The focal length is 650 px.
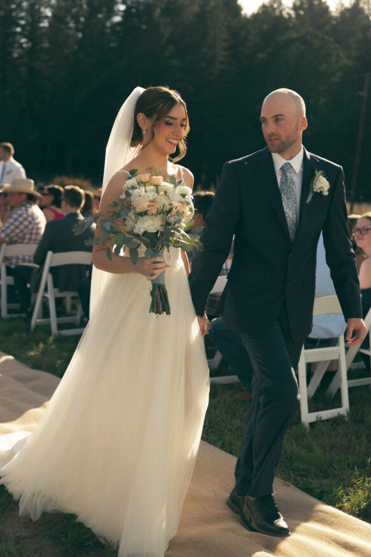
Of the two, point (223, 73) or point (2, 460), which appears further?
point (223, 73)

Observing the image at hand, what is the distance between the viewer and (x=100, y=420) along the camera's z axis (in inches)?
136

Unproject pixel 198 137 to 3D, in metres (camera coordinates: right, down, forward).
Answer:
(1.05, -11.25, 51.41)

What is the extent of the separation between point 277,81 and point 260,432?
51677 mm

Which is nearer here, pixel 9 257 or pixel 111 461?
pixel 111 461

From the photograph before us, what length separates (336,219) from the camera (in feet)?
12.1

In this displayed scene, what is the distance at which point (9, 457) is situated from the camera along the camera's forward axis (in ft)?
13.6

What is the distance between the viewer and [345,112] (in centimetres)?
4932

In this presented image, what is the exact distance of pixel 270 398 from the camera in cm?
350

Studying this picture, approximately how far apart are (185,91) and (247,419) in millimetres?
49025

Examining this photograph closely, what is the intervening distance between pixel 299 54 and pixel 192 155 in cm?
1165

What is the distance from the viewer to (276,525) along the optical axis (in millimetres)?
3533

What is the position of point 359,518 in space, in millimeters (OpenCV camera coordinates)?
(1048, 1445, 3909)

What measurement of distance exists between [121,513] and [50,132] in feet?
162

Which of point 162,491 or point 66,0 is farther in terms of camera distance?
point 66,0

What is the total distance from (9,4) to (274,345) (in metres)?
51.0

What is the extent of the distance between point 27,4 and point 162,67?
12056 millimetres

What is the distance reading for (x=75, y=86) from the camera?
163 feet

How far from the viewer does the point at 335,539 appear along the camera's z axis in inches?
139

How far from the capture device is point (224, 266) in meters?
7.45

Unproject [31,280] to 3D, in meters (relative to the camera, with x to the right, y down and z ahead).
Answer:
(-2.15, 0.02, 9.05)

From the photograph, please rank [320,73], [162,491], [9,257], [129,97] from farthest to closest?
[320,73] > [9,257] > [129,97] > [162,491]

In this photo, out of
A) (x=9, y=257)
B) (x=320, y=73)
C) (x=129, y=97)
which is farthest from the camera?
(x=320, y=73)
